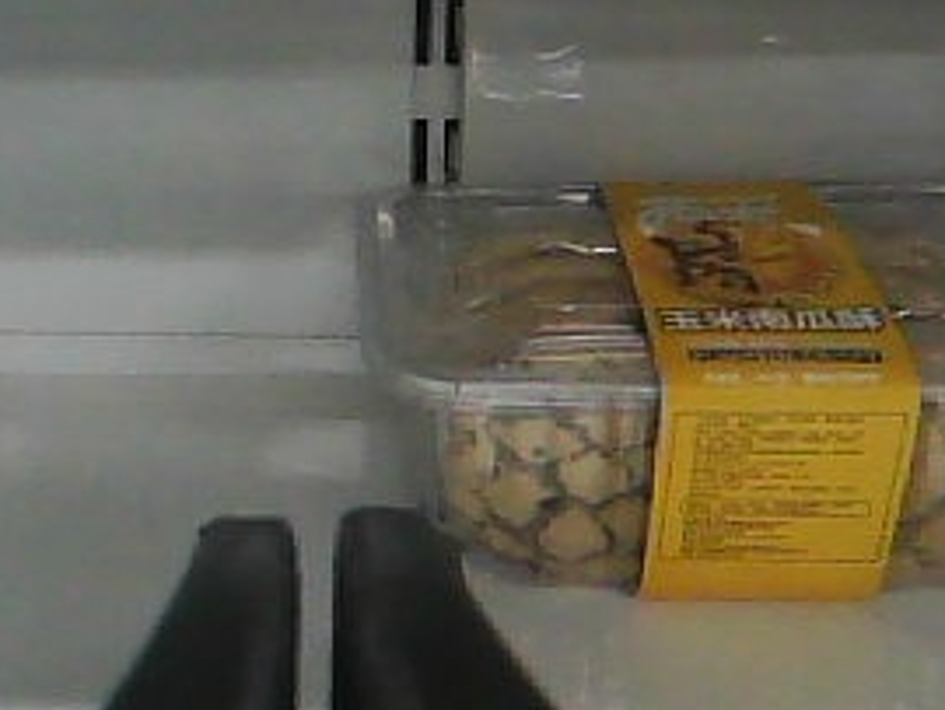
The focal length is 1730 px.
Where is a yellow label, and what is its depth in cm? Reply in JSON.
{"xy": [778, 389], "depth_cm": 49.3}
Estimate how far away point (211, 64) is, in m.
0.64
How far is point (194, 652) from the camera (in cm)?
9.5
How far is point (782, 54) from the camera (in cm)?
62.9
